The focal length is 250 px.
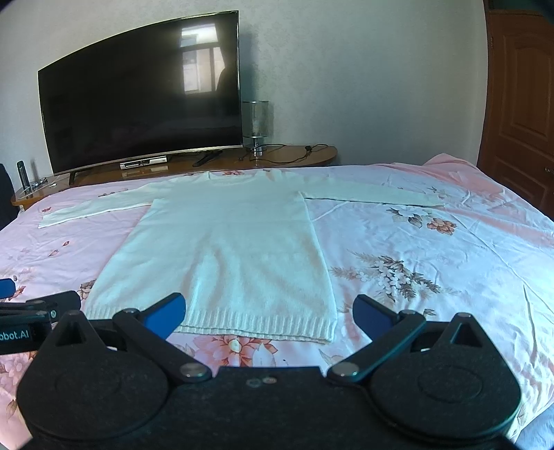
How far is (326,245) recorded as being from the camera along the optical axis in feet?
1.358

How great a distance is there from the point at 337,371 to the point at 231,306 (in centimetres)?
27.1

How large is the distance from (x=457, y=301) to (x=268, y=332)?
10.24 inches

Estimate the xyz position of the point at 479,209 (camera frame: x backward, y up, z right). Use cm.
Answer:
(-49.0, 5.7, 52.5)

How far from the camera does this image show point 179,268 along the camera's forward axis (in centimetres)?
37.6

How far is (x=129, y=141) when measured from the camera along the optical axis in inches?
40.68

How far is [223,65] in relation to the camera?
2.929 ft

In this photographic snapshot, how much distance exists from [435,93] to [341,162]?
2.380 feet

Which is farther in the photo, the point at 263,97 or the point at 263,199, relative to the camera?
the point at 263,97

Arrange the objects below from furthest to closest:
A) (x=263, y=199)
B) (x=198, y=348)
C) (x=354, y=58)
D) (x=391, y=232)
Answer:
1. (x=354, y=58)
2. (x=263, y=199)
3. (x=391, y=232)
4. (x=198, y=348)

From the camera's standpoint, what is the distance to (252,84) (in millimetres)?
1138

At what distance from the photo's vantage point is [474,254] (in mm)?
359

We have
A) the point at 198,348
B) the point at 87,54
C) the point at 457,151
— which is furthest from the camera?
the point at 457,151

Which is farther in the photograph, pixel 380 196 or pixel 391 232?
pixel 380 196

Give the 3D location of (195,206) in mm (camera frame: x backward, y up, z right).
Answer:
(-546, 56, -154)

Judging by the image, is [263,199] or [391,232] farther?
[263,199]

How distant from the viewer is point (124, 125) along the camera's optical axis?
987 mm

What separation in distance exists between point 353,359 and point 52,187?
5.276 feet

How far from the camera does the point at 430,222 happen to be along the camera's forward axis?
0.463m

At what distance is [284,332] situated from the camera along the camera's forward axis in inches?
10.89

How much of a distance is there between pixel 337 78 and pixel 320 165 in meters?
0.503

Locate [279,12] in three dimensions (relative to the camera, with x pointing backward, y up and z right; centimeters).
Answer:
(-92.0, 105.8, 5.5)

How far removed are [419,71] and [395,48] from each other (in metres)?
0.189
